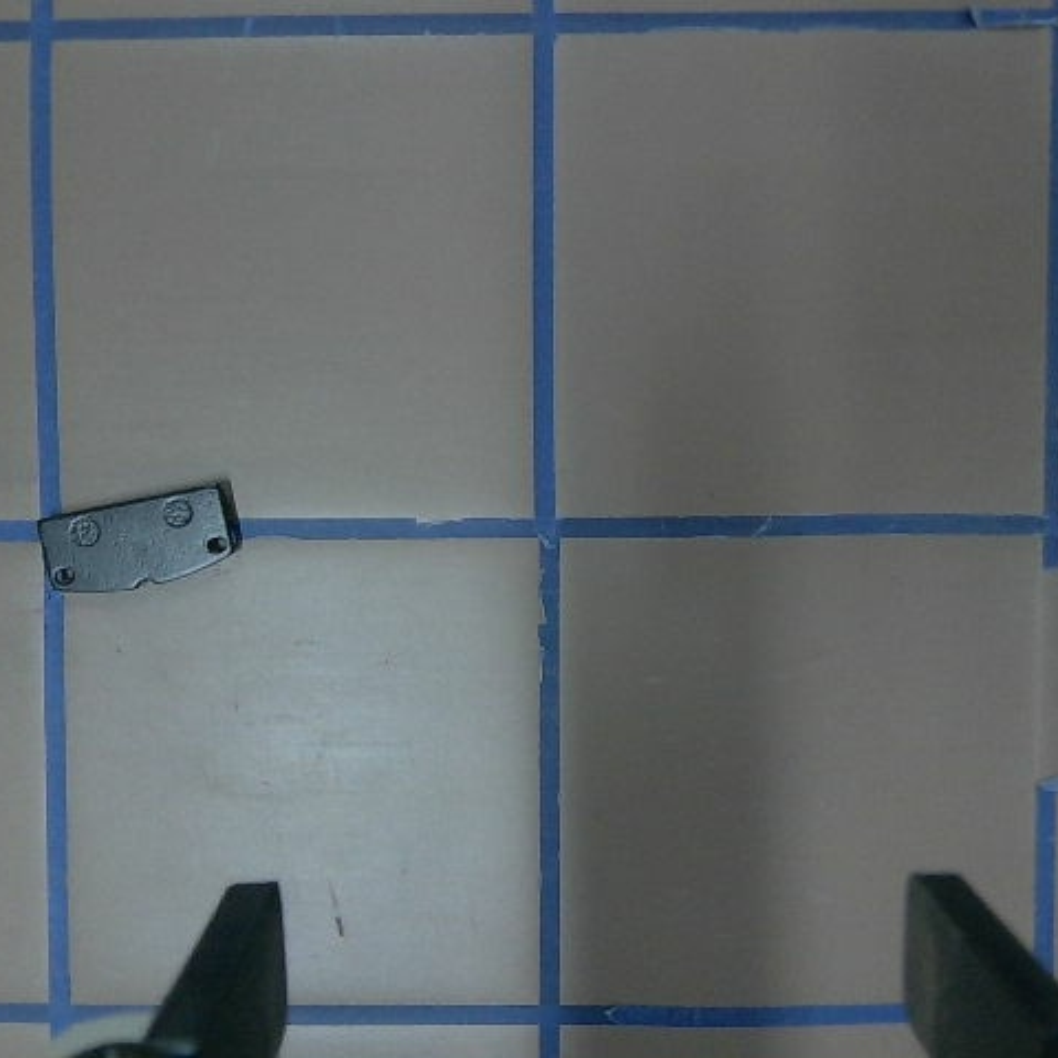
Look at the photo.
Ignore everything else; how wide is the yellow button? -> Not in frame.
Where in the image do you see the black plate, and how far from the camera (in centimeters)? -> column 139, row 541, 48.5 centimetres
